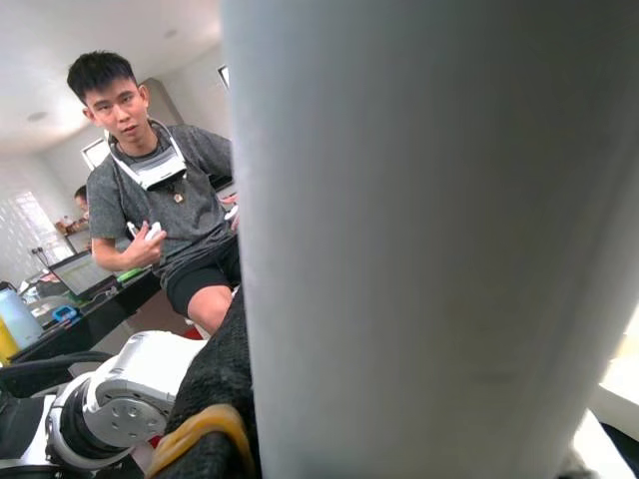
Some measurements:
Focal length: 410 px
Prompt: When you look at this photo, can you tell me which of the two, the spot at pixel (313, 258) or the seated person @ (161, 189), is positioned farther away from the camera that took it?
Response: It's the seated person @ (161, 189).

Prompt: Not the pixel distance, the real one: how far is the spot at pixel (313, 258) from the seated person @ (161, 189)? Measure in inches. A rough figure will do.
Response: My estimate is 51 in.

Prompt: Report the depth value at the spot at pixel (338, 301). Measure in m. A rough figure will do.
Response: It's 0.06 m away.

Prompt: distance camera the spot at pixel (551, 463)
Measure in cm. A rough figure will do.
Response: Depth: 7 cm.

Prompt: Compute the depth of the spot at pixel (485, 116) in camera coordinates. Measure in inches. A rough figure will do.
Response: Around 2 in.

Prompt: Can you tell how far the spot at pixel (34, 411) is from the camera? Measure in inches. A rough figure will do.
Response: Roughly 11 in.

